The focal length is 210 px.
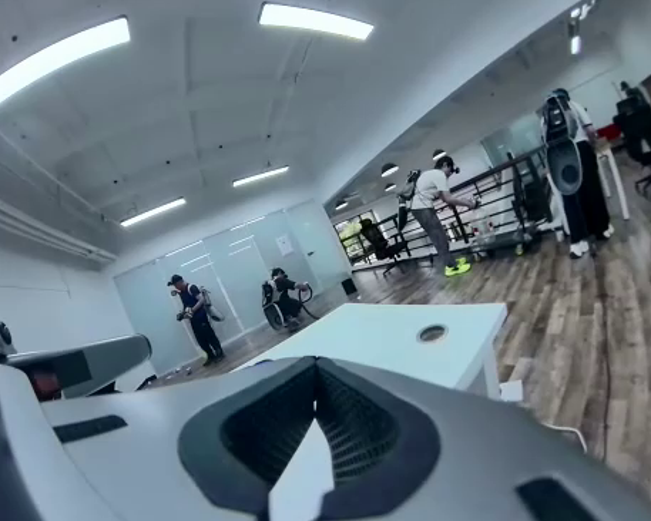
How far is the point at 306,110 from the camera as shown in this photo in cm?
354.2

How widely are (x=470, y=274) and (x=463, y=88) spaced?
2253 mm

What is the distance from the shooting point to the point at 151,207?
12.288 ft

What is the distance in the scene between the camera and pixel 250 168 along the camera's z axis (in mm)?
4532

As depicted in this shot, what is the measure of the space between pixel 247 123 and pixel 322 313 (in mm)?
3532

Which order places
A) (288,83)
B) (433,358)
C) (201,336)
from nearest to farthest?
(433,358)
(288,83)
(201,336)

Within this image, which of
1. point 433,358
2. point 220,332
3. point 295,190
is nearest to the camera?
point 433,358

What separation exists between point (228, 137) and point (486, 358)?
172.71 inches

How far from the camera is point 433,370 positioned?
28.4 centimetres

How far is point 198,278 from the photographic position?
13.261 ft

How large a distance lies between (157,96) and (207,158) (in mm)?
1635

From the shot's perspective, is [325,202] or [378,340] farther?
[325,202]

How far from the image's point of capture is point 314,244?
17.073ft

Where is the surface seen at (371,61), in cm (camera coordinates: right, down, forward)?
(71.6, -302.0, 253.6)

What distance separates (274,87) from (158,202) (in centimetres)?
329.5

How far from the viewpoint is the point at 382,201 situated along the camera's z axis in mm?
5289

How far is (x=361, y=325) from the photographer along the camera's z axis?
577 millimetres

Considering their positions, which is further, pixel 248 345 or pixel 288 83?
pixel 248 345

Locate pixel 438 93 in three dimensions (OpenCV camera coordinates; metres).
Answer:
(1.431, -2.095, 2.120)

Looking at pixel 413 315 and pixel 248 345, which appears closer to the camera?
pixel 413 315

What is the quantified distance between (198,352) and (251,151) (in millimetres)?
4189

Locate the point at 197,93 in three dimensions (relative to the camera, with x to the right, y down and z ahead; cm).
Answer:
(-169.5, -223.2, 215.3)

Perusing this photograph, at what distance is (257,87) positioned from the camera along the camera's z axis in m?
2.560
